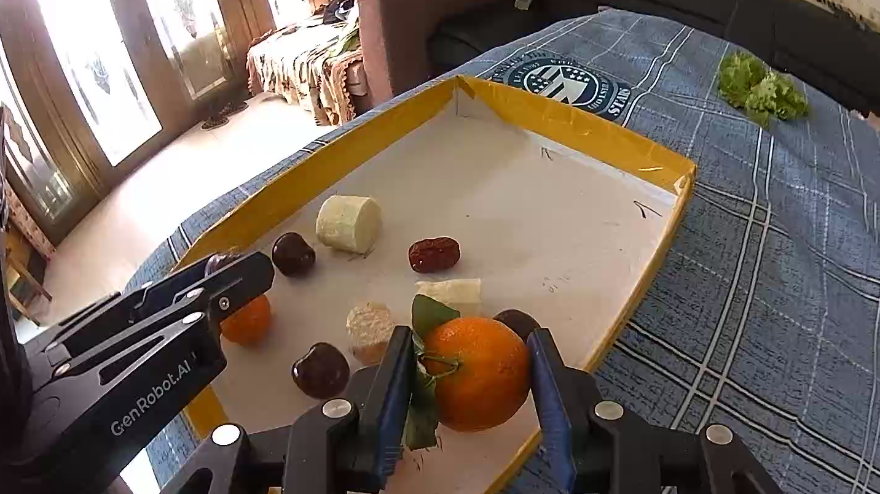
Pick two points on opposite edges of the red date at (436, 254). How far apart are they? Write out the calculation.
Actual span ≈ 3.1 cm
Edges: (408, 258), (459, 251)
Span in the image = √((459 - 408)² + (258 - 251)²) = 51 px
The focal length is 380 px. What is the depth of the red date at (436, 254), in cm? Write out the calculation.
Depth = focal length × actual span / span in the image = 380 × 3.1 / 51 = 23.1 cm
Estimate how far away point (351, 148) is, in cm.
28.4
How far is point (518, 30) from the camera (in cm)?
127.2
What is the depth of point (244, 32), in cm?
226.9
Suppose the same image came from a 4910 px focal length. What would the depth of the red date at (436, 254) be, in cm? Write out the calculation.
Depth = focal length × actual span / span in the image = 4910 × 3.1 / 51 = 298.5 cm
